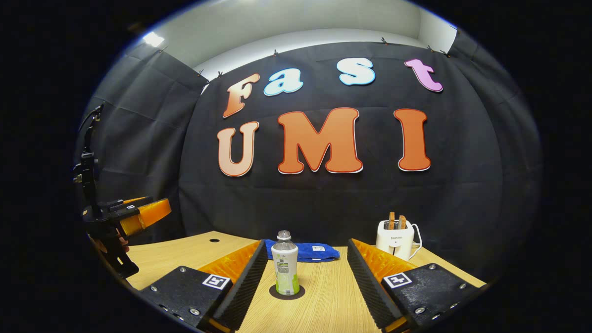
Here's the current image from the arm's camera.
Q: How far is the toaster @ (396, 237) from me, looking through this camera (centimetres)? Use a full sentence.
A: The range from the camera to the toaster @ (396, 237) is 31.1 cm.
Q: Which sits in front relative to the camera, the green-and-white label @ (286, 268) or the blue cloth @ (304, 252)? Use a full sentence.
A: Comparing the green-and-white label @ (286, 268) and the blue cloth @ (304, 252), the smaller distance from the camera belongs to the green-and-white label.
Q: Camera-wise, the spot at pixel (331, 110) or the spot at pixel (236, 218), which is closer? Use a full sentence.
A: When the spot at pixel (331, 110) and the spot at pixel (236, 218) are compared by distance to the camera, the closer is the spot at pixel (331, 110).
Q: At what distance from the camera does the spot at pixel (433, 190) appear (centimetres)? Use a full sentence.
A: The camera is separated from the spot at pixel (433, 190) by 42.0 cm.
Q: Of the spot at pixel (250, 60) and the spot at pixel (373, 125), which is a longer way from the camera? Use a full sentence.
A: Comparing the spot at pixel (250, 60) with the spot at pixel (373, 125), the object at greater depth is the spot at pixel (250, 60).
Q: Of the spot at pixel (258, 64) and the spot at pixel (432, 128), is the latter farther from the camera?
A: no
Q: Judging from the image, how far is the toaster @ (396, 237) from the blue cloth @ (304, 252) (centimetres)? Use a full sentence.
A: The segment joining the toaster @ (396, 237) and the blue cloth @ (304, 252) has a length of 32.4 cm.
